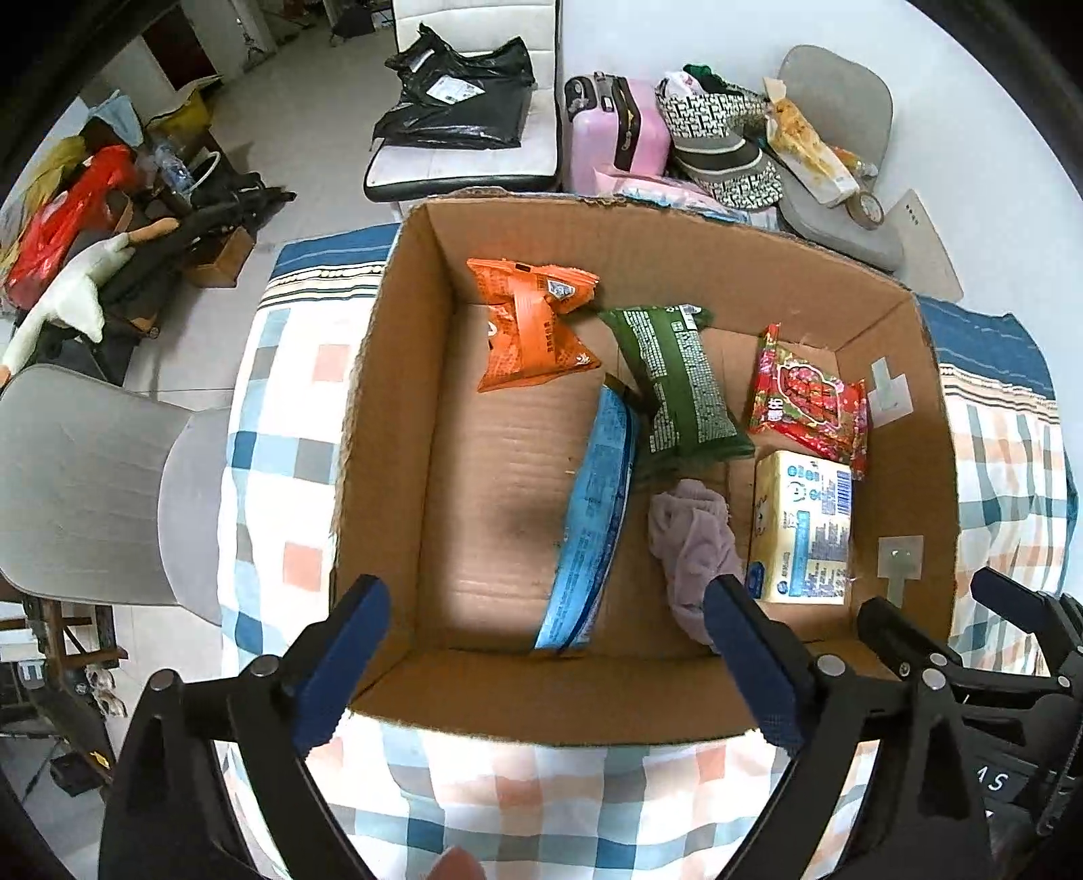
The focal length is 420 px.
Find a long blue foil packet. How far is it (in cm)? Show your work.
Pixel: (596, 515)
Edge pixels: (561, 652), (624, 398)
Size in pixels = √((624 − 561)² + (652 − 398)²) = 262 px
Actual size ≈ 16.0 cm
Depth = focal length × actual size ÷ size in pixels = 420 × 16.0 ÷ 262 = 25.6 cm
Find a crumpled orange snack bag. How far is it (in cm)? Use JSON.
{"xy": [535, 332], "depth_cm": 22.2}
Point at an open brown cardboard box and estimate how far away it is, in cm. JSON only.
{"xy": [380, 420], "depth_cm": 18.7}
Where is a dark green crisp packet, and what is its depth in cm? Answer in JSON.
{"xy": [681, 386], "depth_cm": 23.2}
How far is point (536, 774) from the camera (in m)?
0.21
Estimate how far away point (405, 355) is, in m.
0.21
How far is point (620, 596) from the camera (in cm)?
25.0
